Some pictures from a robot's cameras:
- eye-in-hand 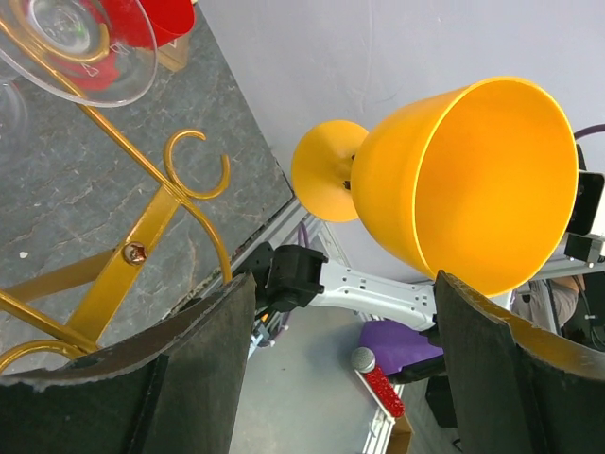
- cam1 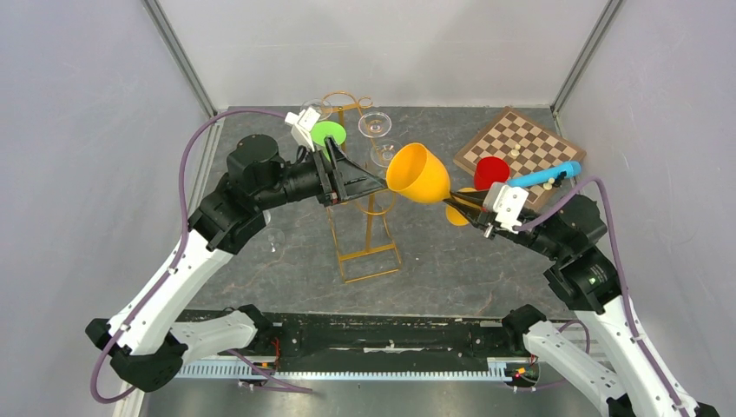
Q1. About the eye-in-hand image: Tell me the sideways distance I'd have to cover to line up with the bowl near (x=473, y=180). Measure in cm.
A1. Right: 6.3 cm.

